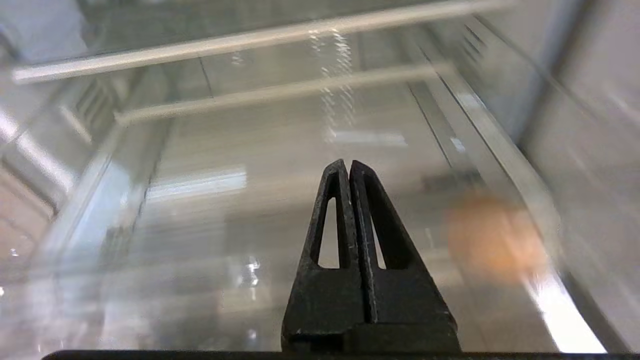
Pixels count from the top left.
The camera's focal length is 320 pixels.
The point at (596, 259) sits 23.1 centimetres from the camera.
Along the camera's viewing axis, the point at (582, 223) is 24.0 centimetres out.
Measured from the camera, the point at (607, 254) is 22.3 centimetres away.
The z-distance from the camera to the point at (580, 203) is 24.0 centimetres.
